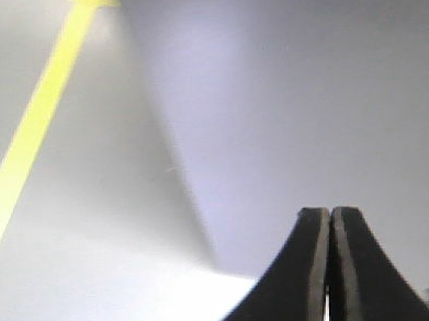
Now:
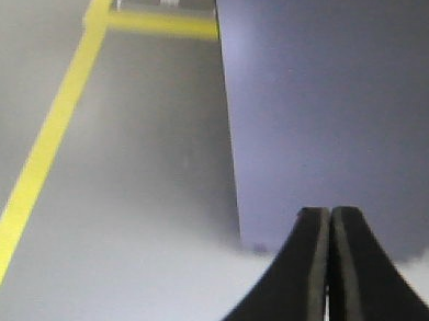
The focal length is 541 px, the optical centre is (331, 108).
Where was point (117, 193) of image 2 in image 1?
[101, 193]
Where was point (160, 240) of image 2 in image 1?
[141, 248]
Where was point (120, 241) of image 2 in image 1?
[100, 246]
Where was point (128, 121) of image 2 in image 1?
[115, 111]
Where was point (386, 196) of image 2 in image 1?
hidden
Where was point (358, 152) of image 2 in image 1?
hidden
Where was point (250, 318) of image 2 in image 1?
on the gripper
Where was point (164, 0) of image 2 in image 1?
out of view
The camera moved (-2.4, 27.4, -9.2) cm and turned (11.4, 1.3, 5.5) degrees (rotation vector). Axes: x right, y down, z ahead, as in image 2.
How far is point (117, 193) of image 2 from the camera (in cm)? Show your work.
Match in image 1: (101, 193)
Lens distortion: small
Corrected for the turn = (101, 193) rotated by (-11.4, -1.3, -5.5) degrees = (88, 334)
Parallax in y = 334 − 193 = 141 px
Pixels from centre = 334 − 108 = 226 px
Depth = (focal length × move down − pixels from centre × move ahead) ÷ parallax = (541 × 27.4 − 226 × (-9.2)) ÷ 141 = (14823.4 − (-2079.2)) ÷ 141 = 16902.6 ÷ 141 = 119.9 cm
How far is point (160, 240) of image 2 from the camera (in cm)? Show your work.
Match in image 1: (141, 248)
Lens distortion: small
Corrected for the turn = (141, 248) rotated by (-11.4, -1.3, -5.5) degrees = (132, 393)
Parallax in y = 393 − 240 = 153 px
Pixels from centre = 393 − 108 = 285 px
Depth = (focal length × move down − pixels from centre × move ahead) ÷ parallax = (541 × 27.4 − 285 × (-9.2)) ÷ 153 = (14823.4 − (-2622)) ÷ 153 = 17445.4 ÷ 153 = 114.0 cm
